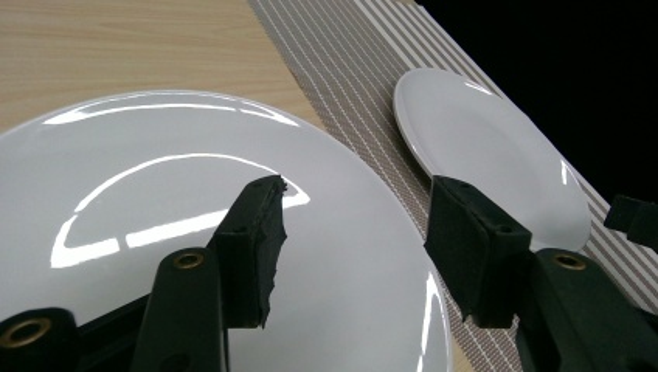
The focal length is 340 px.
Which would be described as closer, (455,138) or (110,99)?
(110,99)

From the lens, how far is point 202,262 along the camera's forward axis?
0.209 feet

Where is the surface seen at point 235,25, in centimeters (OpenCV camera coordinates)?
(-7.7, -13.4, 27.9)

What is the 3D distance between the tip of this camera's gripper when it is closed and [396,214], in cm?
8.5

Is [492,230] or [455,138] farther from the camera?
[455,138]

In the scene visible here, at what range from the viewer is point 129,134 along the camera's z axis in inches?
6.31

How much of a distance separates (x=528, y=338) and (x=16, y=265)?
6.27 inches

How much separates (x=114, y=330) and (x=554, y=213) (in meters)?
0.320

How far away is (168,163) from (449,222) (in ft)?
0.458

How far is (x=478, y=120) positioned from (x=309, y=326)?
11.06 inches

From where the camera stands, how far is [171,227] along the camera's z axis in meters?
0.154

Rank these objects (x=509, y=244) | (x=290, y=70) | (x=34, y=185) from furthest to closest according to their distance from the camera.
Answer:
1. (x=290, y=70)
2. (x=34, y=185)
3. (x=509, y=244)

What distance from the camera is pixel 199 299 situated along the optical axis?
0.180 ft

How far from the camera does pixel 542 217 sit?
277 millimetres

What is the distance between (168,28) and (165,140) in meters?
0.120

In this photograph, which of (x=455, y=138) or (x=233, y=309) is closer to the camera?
(x=233, y=309)

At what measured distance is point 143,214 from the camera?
0.496 feet

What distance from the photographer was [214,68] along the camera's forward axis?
0.775 feet

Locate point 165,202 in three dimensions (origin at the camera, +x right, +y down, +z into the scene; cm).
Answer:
(-7.7, 0.8, 15.8)

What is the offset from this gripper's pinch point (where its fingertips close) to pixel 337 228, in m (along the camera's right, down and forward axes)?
(-0.005, 0.017, 0.071)

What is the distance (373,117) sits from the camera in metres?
0.286

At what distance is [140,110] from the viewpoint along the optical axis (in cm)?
16.3

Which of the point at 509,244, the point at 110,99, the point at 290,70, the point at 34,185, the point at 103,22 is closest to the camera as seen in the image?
the point at 509,244

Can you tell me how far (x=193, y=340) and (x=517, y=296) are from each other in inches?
2.53

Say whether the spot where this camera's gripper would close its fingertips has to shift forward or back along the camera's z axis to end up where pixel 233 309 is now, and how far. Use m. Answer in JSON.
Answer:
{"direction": "back", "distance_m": 0.039}

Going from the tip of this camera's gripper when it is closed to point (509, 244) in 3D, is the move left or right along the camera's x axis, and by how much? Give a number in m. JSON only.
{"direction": "right", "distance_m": 0.027}

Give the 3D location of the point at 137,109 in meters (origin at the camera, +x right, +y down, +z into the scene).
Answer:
(-0.092, -0.037, 0.162)
